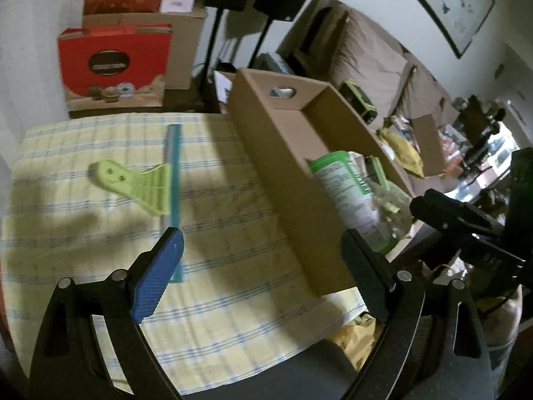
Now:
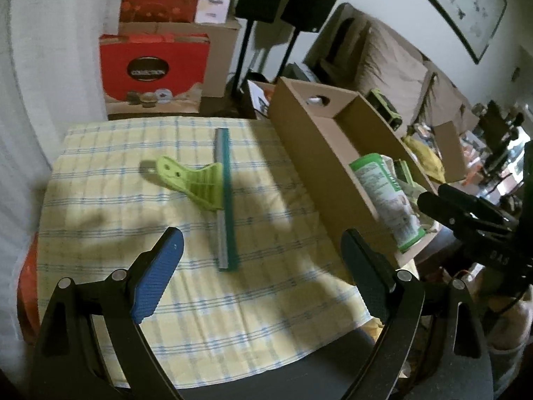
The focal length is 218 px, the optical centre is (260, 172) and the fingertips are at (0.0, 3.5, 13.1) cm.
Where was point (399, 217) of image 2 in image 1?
[366, 224]
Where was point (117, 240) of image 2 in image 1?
[67, 249]
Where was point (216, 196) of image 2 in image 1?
[163, 200]
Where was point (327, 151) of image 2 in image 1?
[284, 148]
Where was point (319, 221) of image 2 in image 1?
[278, 225]
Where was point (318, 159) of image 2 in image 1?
[274, 158]
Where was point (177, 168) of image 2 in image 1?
[122, 172]
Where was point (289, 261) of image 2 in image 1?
[242, 271]
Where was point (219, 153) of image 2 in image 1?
[170, 153]
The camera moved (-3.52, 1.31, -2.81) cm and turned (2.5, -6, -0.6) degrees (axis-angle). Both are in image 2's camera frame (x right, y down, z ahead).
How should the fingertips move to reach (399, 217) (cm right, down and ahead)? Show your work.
Match in image 1: (366, 224)
Lens distortion: too large to triangulate
Estimated depth ≈ 23.8 cm
Right of the camera ≈ 18.1 cm
Down from the camera ≈ 5.9 cm
Offset = (right, down, depth) − fingertips = (18.1, 5.9, 23.8) − (0.0, 3.5, 13.1) = (18.1, 2.4, 10.7) cm
Between the fingers? no
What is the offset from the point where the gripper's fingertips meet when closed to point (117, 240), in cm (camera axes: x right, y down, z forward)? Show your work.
Match in image 1: (67, 249)
Lens distortion: too large to triangulate
Estimated depth ≈ 20.9 cm
Right of the camera ≈ -17.2 cm
Down from the camera ≈ 8.2 cm
Offset = (right, down, depth) − fingertips = (-17.2, 8.2, 20.9) − (0.0, 3.5, 13.1) = (-17.2, 4.7, 7.8) cm
Between the fingers? no
